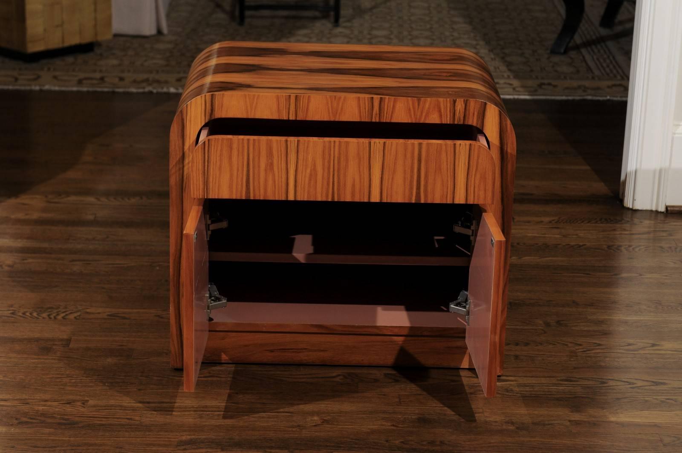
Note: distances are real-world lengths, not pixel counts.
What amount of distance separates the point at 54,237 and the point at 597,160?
71.9 inches

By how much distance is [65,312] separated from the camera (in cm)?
196

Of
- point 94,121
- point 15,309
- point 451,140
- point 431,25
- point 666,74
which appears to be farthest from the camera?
point 431,25

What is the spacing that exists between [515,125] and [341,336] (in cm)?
194

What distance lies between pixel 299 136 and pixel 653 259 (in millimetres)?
1050

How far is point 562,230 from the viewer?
8.16ft

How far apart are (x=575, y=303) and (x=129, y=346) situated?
1.00 m

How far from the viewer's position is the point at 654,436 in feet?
5.08

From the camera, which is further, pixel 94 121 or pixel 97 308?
pixel 94 121

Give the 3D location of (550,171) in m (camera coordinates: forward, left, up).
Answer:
(2.96, -0.70, 0.18)

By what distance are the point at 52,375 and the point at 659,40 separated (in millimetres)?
1842

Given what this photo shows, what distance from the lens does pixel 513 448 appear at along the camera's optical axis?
1509mm

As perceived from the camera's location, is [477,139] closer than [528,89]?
Yes

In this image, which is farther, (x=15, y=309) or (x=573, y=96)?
(x=573, y=96)

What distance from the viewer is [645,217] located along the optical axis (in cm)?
257

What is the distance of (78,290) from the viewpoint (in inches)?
81.2

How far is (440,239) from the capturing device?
1.85 m

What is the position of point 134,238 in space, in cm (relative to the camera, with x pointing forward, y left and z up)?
(237, 55, -3)

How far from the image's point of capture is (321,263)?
1956mm

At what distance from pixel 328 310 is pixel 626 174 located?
50.7 inches

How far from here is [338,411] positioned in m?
1.61

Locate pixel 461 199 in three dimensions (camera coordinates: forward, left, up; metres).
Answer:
(1.50, -0.20, 0.05)

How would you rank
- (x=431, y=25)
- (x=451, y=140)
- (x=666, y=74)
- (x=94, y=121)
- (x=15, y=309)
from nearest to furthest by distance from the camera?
(x=451, y=140) < (x=15, y=309) < (x=666, y=74) < (x=94, y=121) < (x=431, y=25)
